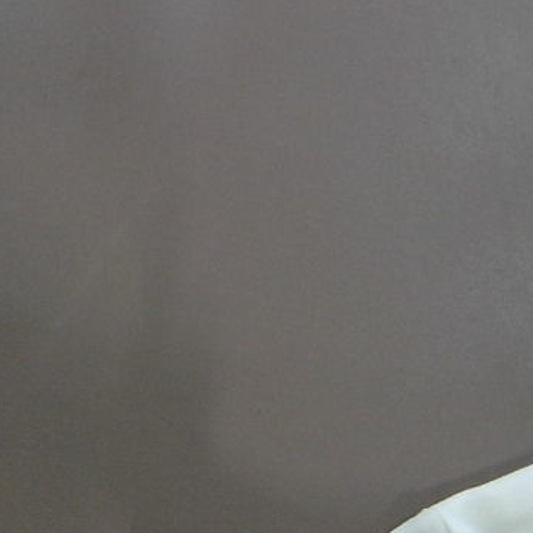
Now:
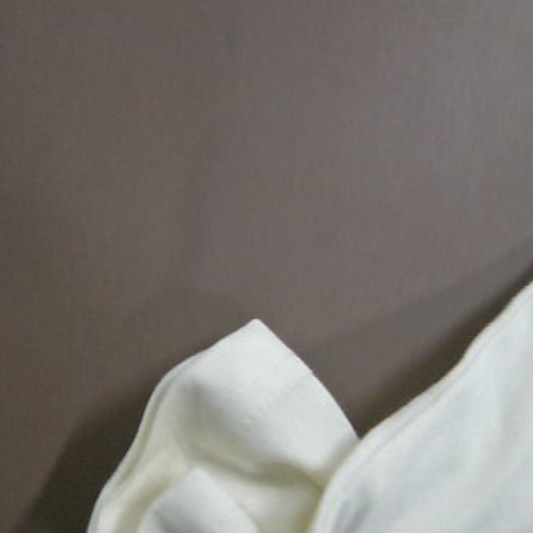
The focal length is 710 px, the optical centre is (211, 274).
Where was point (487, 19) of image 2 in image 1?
out of view
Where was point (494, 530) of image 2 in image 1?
out of view
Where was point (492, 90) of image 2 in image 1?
out of view
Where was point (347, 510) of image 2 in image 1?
out of view
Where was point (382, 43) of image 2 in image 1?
out of view
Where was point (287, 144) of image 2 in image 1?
out of view
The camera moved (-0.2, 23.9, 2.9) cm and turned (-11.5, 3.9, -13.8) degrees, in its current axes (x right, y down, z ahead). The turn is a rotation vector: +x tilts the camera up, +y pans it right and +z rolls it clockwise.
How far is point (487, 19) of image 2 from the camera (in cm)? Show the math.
Same point in image 1: out of view, so can't triangulate
Depth ≈ 19.3 cm
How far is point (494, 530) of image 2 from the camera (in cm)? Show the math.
Same point in image 1: out of view, so can't triangulate
Depth ≈ 18.3 cm
